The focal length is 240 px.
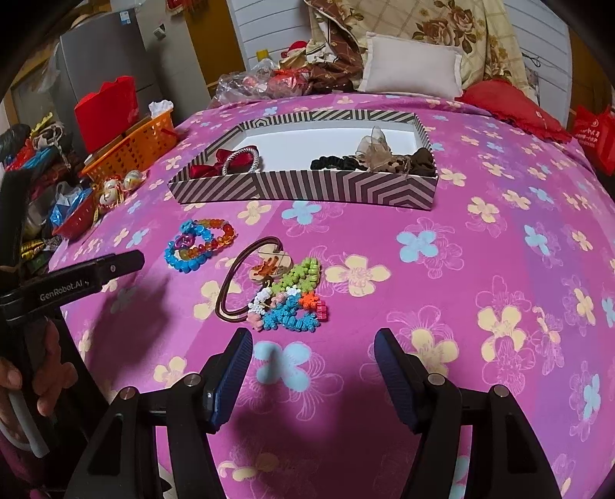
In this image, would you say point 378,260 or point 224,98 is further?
point 224,98

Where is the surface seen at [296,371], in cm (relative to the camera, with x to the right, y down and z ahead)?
(-0.8, 6.0, 13.6)

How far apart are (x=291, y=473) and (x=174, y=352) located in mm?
123

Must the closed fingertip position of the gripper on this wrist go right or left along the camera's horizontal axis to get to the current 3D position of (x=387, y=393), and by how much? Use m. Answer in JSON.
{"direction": "right", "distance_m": 0.043}

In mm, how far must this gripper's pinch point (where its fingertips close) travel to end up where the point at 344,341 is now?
26

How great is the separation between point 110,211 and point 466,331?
2.079 ft

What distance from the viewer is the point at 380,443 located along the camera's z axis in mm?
101

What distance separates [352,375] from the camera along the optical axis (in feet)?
0.42

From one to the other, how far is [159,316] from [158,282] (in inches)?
1.74

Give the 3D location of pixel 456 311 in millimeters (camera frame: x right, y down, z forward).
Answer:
(101, 26, 139)

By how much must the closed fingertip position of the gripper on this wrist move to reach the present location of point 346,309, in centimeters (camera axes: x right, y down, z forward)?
(2.4, -1.2, 2.8)

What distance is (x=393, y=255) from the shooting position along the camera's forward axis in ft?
0.58

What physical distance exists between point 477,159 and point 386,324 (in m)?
0.30

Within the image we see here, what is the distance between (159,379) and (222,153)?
0.32 meters

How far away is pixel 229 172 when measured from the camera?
1.006 ft

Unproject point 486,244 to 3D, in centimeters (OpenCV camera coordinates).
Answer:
(15.7, -2.5, 16.6)

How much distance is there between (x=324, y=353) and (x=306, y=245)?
3.70 inches

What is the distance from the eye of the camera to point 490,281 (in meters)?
0.15

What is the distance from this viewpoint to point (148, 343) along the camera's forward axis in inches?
6.46

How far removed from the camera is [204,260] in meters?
0.21

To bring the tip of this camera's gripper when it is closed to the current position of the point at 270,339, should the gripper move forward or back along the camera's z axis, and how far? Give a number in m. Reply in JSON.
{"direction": "forward", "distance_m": 0.023}

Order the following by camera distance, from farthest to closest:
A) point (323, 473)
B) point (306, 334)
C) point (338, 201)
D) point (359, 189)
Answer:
1. point (338, 201)
2. point (359, 189)
3. point (306, 334)
4. point (323, 473)

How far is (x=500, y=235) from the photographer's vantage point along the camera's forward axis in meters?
0.17

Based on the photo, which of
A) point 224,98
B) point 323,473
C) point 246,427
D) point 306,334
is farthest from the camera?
point 224,98

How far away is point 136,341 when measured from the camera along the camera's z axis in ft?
0.55

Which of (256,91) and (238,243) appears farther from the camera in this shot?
(256,91)
